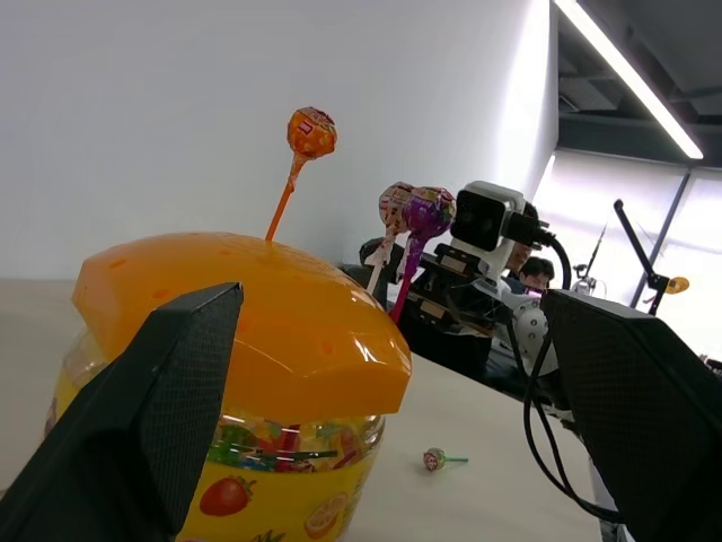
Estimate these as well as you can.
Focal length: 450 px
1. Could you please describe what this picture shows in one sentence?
A robot's gripper is close to a candy jar with wrapped lollipops standing in its lid, while another lollipop lies on the pale table and a robotic arm and people are visible in the background.
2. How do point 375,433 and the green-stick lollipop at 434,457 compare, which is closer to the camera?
Point 375,433.
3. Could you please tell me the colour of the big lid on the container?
Bright orange
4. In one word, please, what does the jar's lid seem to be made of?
Plastic
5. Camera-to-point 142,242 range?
18.3cm.
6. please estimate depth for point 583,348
8.5cm.
